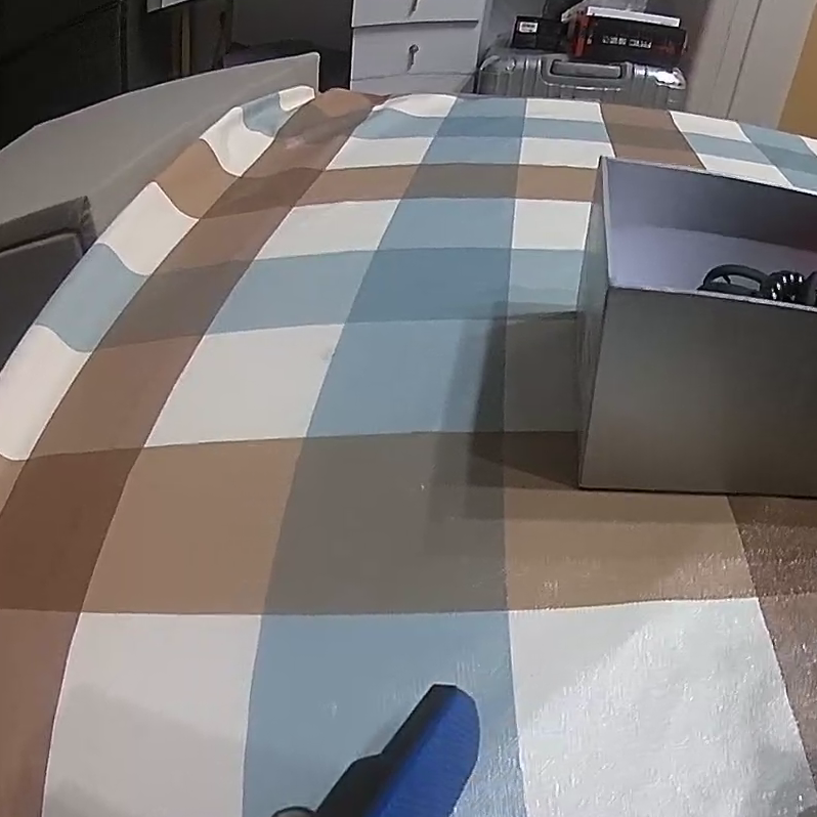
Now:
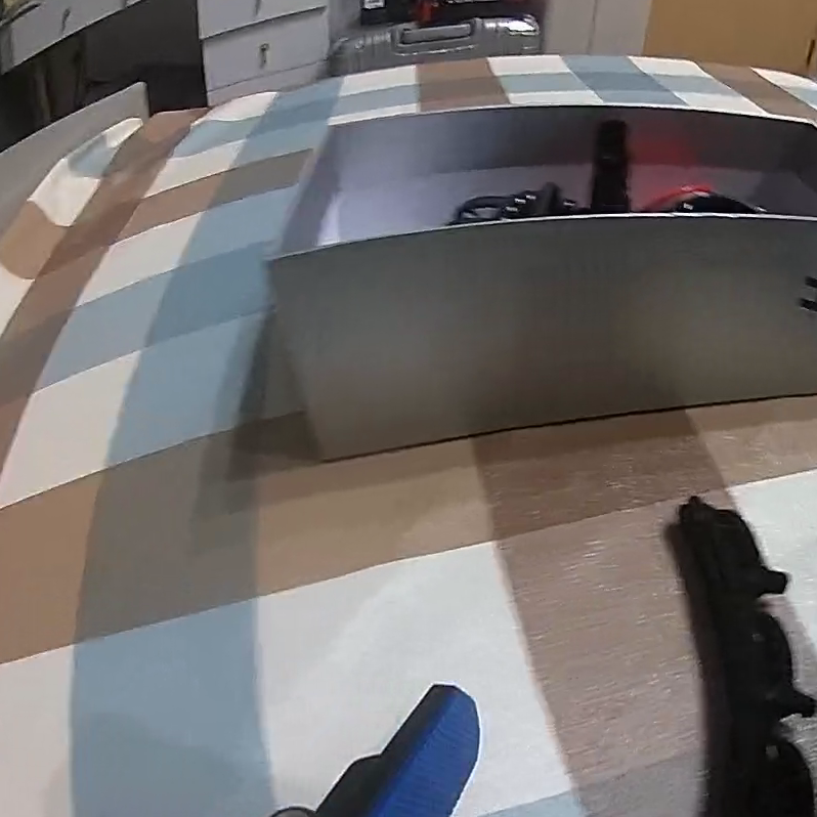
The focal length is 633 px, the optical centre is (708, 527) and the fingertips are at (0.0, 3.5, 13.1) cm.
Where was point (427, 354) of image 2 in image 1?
[709, 410]
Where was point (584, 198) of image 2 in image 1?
out of view
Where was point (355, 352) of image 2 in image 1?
[644, 392]
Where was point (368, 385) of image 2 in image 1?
[652, 426]
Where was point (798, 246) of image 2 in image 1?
out of view
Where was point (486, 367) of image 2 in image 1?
[764, 434]
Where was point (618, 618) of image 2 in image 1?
out of view
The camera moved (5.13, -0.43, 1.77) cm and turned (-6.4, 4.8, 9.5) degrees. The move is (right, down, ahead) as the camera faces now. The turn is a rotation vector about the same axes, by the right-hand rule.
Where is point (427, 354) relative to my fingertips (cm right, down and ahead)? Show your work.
Same point in image 1: (709, 410)
Lens distortion: too large to triangulate
Depth ≈ 13.7 cm
Right of the camera ≈ -6.8 cm
Down from the camera ≈ -4.1 cm
From the fingertips = (right, down, depth) - fingertips = (-6.8, -4.1, 13.7) - (0.0, 3.5, 13.1) = (-6.8, -7.6, 0.6) cm
Between the fingers? no
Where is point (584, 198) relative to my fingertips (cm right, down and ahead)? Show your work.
Same point in image 1: out of view, so can't triangulate
Depth ≈ 20.8 cm
Right of the camera ≈ -4.6 cm
Down from the camera ≈ -12.2 cm
From the fingertips = (right, down, depth) - fingertips = (-4.6, -12.2, 20.8) - (0.0, 3.5, 13.1) = (-4.6, -15.7, 7.7) cm
Between the fingers? no
